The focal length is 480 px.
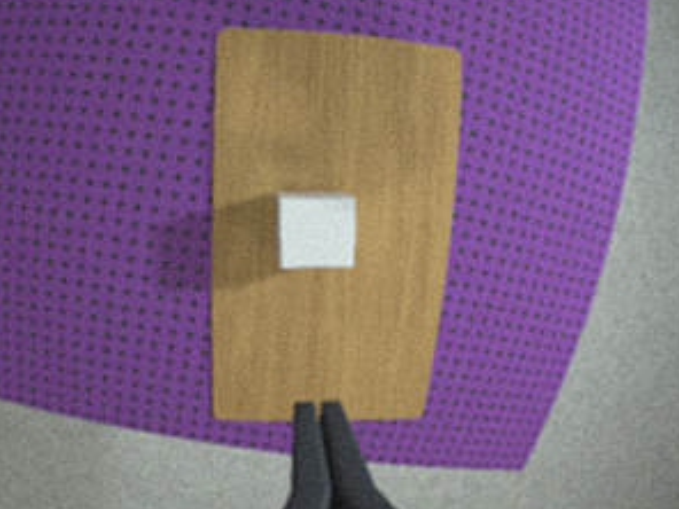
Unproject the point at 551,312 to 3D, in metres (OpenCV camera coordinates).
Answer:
(0.215, 0.054, 0.451)

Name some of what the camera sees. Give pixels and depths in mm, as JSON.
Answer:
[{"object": "block", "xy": [315, 230], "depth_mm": 339}]

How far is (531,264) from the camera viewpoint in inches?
17.13

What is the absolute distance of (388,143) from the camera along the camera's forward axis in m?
0.385

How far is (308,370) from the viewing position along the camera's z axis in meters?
0.415

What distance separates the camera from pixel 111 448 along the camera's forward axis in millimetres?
1342

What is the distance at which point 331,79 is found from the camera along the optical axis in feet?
1.199

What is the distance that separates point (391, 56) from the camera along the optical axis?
370 mm

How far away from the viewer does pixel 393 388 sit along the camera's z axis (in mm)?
434

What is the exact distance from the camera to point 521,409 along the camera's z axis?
47.2cm
